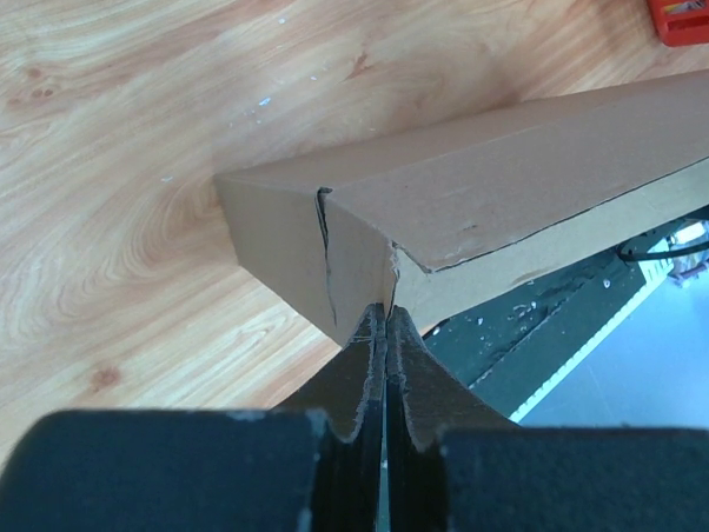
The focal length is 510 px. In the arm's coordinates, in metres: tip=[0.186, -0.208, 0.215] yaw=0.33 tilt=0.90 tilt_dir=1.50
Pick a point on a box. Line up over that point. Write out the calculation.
Box: pixel (421, 219)
Going straight down, the gripper lands at: (339, 295)
Gap right in the picture ≈ 0.007 m
Gap up in the picture ≈ 0.027 m
Picture right, in the arm's axes = (cos(yaw), sin(yaw)) = (cos(0.33), sin(0.33)) = (0.946, 0.324)
Picture up, in the arm's axes = (-sin(yaw), cos(yaw)) = (-0.324, 0.946)
Move = gap right × picture right + gap up × picture up = 0.007 × (0.946, 0.324) + 0.027 × (-0.324, 0.946) = (-0.002, 0.028) m
New position = tip + move = (0.186, -0.208) + (-0.002, 0.028) = (0.184, -0.180) m
Distance to move = √((-0.002)² + 0.028²) = 0.028 m
Already lined up (within 0.02 m)? 0.028 ≥ 0.02, so no
